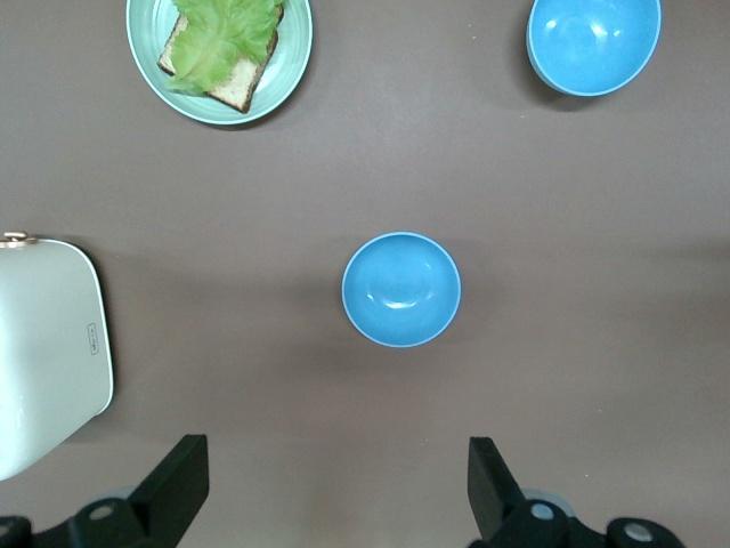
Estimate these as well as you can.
[INFO] camera range to the point at (671, 349): 22.5 in.
[INFO] the blue bowl at (403, 289) distance to camera: 21.7 in.
